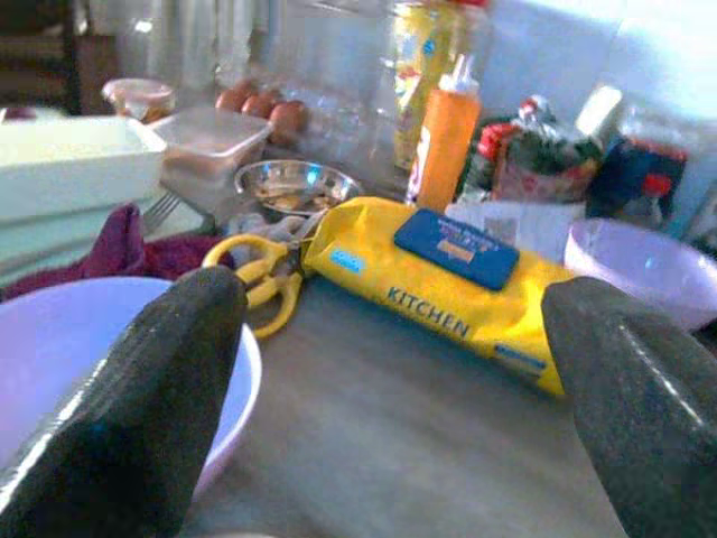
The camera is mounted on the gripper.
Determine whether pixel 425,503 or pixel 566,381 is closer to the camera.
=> Looks like pixel 566,381.
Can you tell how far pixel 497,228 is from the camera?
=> Its depth is about 47.5 cm.
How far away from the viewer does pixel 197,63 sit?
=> Pixel 197,63 sits about 91.8 cm away.
